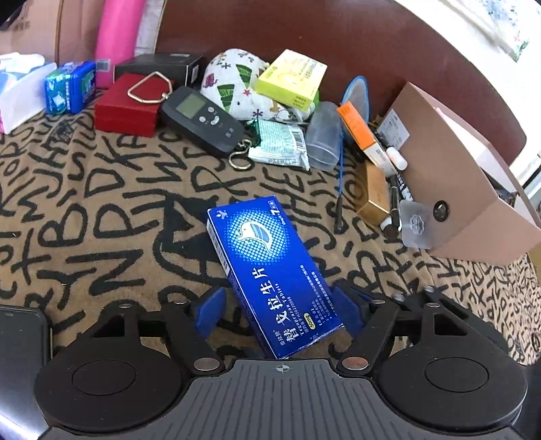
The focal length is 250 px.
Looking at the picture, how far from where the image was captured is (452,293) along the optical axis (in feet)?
0.802

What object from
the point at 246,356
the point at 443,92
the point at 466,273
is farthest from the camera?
the point at 443,92

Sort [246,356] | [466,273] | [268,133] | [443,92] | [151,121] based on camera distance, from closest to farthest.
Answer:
[246,356] → [151,121] → [268,133] → [466,273] → [443,92]

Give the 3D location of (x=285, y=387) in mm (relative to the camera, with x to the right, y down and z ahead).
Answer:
(1, 38, 53)

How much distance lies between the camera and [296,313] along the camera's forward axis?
0.482 ft

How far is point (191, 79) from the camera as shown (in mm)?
270

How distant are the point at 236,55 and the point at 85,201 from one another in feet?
0.795

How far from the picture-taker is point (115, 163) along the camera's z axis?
18.2 centimetres

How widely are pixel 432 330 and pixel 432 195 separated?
261 millimetres

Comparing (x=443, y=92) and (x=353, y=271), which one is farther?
(x=443, y=92)

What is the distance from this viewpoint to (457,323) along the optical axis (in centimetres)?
7.3

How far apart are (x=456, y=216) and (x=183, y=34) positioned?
436mm

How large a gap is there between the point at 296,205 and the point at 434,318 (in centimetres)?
16.4

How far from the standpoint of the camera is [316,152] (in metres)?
0.262

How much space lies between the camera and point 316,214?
231mm

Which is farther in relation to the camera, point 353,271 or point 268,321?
point 353,271

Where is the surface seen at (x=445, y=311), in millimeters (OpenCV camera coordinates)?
(67, 33, 83)

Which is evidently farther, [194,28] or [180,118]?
[194,28]

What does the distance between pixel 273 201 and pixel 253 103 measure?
14.1 centimetres

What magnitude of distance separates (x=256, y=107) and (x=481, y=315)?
1.271ft

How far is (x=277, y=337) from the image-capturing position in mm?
136

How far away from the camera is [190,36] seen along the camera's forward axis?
26.9 centimetres

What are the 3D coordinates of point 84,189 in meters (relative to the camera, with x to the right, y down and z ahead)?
(-0.159, -0.033, 0.157)
